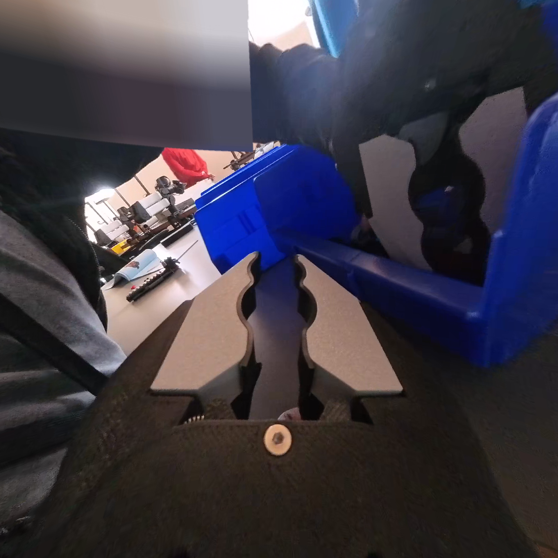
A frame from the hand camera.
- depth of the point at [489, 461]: 85 millimetres.
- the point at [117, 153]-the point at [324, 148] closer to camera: The point at [324, 148].
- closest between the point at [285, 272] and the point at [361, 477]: The point at [361, 477].
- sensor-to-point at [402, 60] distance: 116 millimetres.
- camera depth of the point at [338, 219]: 263 millimetres.
